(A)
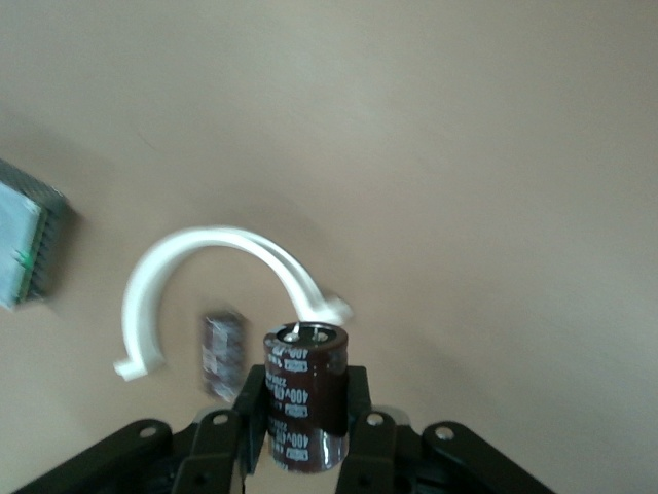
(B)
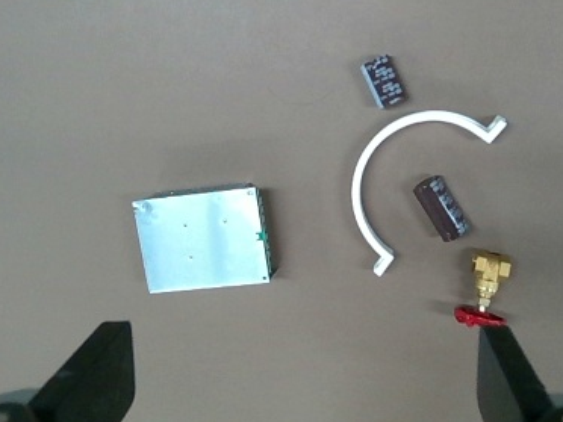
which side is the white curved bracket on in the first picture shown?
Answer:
Left
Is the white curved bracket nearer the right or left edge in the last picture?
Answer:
Right
